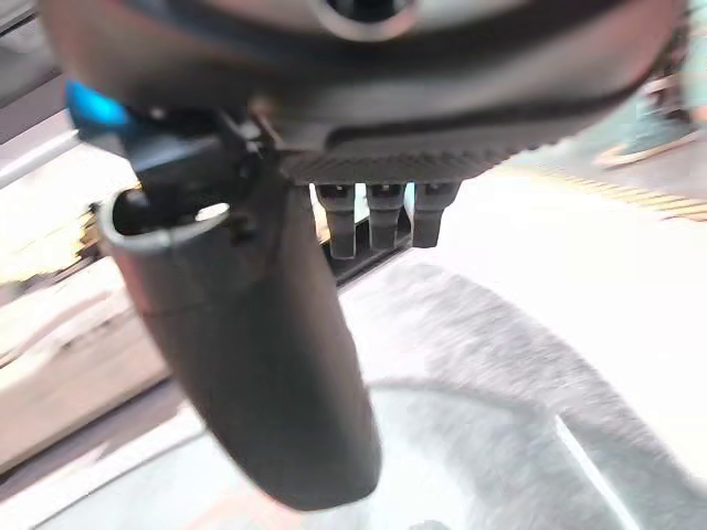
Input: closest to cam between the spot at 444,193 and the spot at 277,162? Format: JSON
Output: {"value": "spot at 277,162"}
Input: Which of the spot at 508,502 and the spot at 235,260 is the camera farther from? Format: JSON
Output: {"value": "spot at 508,502"}
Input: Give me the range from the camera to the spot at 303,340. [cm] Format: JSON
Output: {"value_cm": 7.5}
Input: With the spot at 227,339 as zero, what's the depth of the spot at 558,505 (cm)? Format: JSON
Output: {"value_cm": 11.3}
